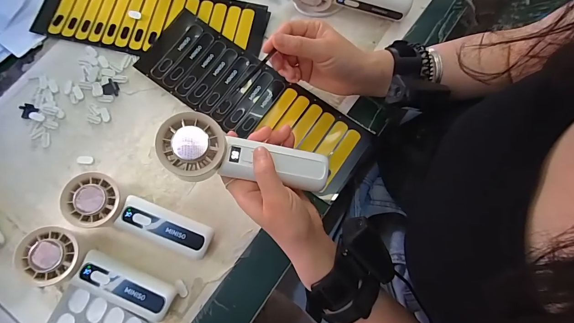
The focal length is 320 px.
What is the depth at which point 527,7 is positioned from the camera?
152.8cm

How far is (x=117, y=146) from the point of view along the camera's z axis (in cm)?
39.8

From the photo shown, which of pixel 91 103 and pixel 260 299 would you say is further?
pixel 91 103

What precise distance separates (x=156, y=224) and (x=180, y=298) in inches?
3.55

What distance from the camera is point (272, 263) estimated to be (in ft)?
1.19

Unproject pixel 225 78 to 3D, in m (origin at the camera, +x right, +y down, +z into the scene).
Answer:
(-0.081, -0.110, 0.419)

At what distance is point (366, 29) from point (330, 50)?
0.15 metres

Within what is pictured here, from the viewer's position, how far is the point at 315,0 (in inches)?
16.94

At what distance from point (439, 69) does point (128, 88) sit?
0.39 m

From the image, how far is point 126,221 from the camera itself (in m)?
0.34

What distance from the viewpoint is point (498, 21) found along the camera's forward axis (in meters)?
1.51

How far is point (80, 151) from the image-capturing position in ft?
1.30

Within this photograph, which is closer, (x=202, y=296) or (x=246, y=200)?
(x=246, y=200)

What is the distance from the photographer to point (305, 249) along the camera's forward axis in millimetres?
284

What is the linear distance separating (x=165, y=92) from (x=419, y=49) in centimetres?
32.0

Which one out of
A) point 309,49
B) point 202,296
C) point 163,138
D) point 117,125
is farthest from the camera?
point 117,125

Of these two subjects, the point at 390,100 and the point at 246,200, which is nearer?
the point at 246,200

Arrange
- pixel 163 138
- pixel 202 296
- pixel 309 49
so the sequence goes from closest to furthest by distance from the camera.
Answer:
pixel 163 138, pixel 309 49, pixel 202 296

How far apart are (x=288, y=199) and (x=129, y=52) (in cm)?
31.8

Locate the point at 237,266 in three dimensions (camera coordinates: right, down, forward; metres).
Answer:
(-0.057, 0.121, 0.364)

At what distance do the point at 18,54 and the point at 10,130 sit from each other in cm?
11.0

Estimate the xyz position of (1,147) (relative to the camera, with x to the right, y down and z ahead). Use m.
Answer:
(-0.358, -0.018, 0.397)

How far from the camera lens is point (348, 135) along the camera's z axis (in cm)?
40.4
